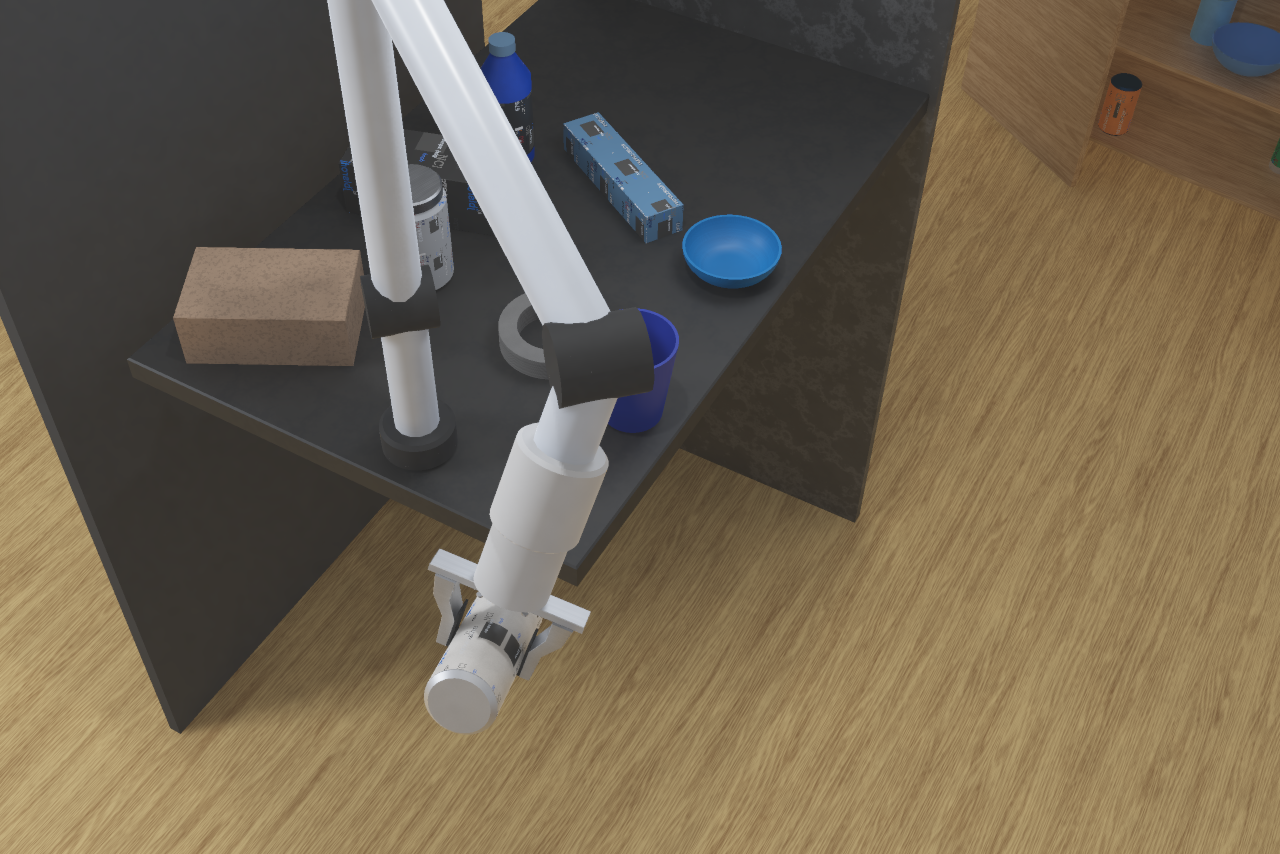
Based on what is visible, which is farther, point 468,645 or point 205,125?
point 205,125

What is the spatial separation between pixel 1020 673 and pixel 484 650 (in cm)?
146.5

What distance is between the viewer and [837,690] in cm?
227.9

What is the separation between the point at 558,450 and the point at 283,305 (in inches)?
24.43

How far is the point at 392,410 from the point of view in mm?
1444

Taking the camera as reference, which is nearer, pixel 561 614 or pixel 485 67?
pixel 561 614

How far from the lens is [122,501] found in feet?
6.151

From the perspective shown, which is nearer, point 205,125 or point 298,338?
point 298,338

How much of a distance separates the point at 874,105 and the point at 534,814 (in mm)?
1092

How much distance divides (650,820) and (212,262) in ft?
3.433

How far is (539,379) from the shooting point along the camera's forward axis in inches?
60.02

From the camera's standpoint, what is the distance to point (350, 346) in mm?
1515

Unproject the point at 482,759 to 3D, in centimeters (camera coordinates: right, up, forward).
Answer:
(-23.3, -49.1, 218.9)

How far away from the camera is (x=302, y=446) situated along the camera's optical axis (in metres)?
1.470

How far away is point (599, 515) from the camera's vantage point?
1404mm

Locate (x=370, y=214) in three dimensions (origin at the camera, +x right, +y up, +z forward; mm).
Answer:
(-223, 176, 1227)

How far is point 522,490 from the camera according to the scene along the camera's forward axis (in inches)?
38.75
